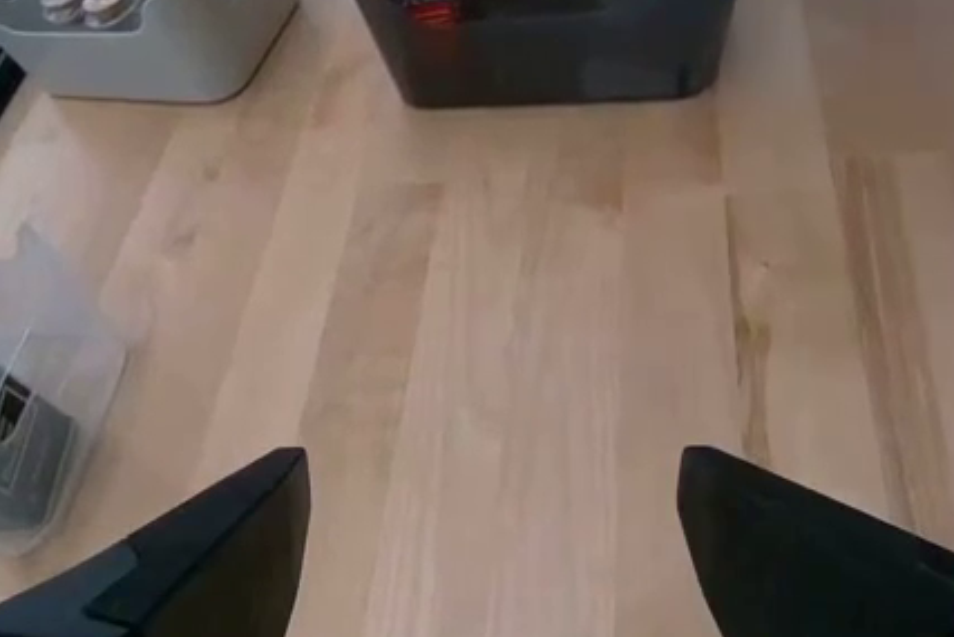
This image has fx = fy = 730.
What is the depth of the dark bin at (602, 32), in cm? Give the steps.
Physical span ≈ 17.7 cm
Edges: (371, 30), (724, 30)
Span in the image = 724 - 371 = 353 px
Depth = focal length · physical span / span in the image = 730 · 17.7 / 353 = 36.6 cm
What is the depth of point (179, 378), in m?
0.360
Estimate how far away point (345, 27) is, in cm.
48.3
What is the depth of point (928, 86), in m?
0.348
